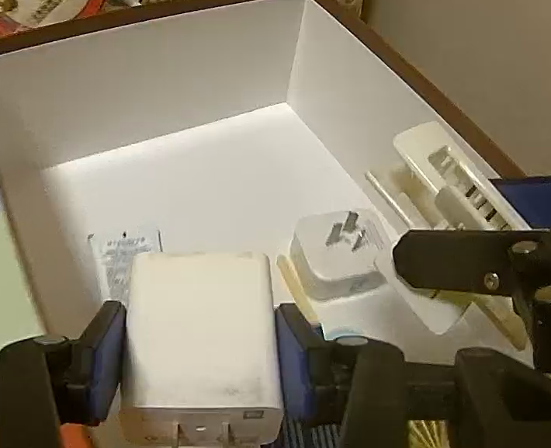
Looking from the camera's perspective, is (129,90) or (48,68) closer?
(48,68)

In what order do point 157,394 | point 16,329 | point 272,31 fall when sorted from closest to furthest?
1. point 157,394
2. point 16,329
3. point 272,31

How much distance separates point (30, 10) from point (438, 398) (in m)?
0.486

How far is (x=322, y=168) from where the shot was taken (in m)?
0.435

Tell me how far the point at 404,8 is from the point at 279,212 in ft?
1.919

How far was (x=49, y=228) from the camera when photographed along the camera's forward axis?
35.8 centimetres

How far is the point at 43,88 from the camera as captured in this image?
0.336 meters

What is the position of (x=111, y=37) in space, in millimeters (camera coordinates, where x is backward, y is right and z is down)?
(-337, -101, -116)

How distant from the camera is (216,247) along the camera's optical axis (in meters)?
0.374

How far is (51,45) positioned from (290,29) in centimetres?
18.0

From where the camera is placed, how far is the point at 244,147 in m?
0.437

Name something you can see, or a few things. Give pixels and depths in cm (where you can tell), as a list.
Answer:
- thin pale stick (294, 287): 36.2 cm
- small white plug adapter (337, 252): 35.1 cm
- white charger block (199, 330): 13.7 cm
- open white-lined box (141, 85): 37.8 cm
- white printed tube (126, 252)

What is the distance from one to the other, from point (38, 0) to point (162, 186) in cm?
21.8

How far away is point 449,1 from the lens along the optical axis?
2.538 ft

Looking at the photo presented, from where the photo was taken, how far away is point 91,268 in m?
0.347

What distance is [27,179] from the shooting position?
0.377 metres

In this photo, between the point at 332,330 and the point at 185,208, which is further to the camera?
the point at 185,208

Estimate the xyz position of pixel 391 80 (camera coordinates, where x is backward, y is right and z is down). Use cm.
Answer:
(-35.3, 7.4, -8.9)
